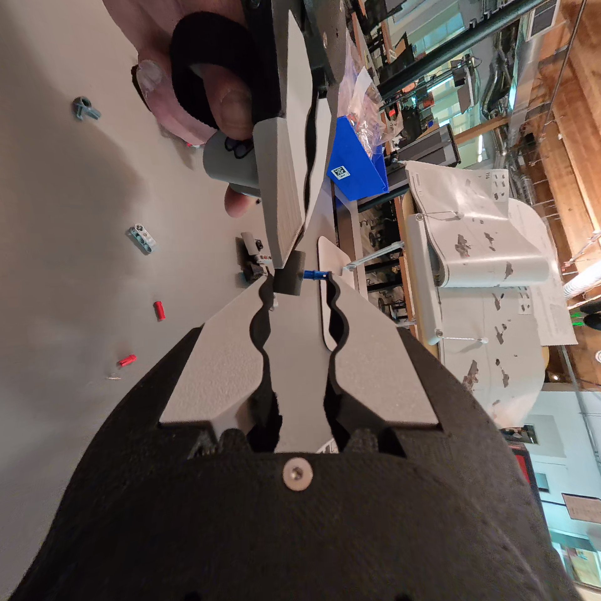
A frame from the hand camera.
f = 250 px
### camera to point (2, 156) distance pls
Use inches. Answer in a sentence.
Seen from the camera, point (2, 156) lies at a depth of 6.0in.

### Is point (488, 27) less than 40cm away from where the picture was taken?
No.

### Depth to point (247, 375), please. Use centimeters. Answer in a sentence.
Point (247, 375) appears at a camera distance of 7.4cm.

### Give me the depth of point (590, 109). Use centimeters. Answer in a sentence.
From where the picture was taken, point (590, 109) is about 432.3cm away.

